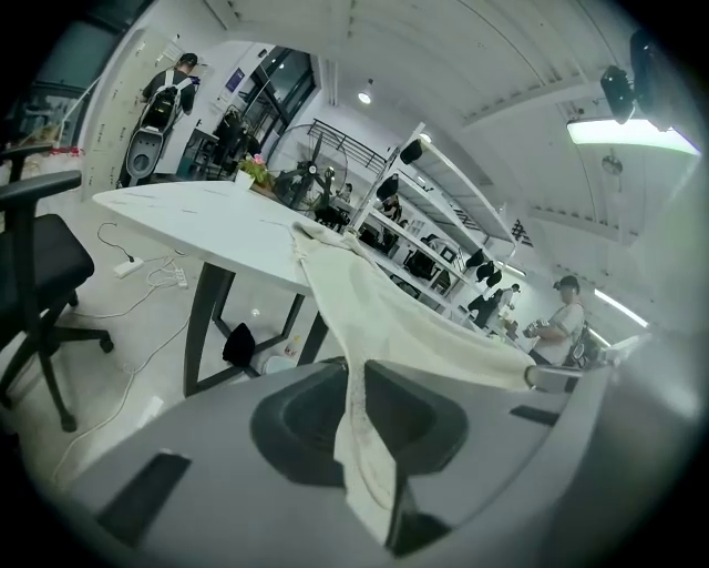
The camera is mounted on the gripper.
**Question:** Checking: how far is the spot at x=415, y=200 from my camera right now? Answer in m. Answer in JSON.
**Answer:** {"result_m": 1.82}

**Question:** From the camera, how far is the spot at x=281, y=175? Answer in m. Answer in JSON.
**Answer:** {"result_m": 1.24}

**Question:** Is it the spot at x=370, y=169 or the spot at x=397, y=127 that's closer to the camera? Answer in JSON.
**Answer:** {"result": "spot at x=397, y=127"}

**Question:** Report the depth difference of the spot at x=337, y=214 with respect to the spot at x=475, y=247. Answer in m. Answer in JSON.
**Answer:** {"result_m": 0.95}

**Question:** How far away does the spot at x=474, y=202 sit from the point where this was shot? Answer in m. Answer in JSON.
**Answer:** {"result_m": 1.66}

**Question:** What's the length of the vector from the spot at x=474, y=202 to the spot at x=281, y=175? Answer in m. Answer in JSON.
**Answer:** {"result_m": 2.12}

